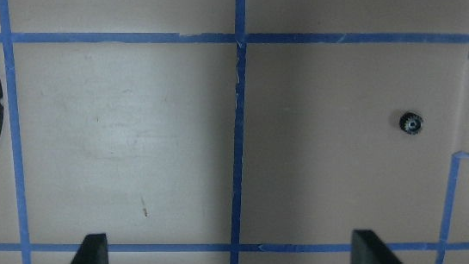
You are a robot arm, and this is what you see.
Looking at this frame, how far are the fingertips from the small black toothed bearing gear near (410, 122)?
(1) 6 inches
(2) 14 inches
2

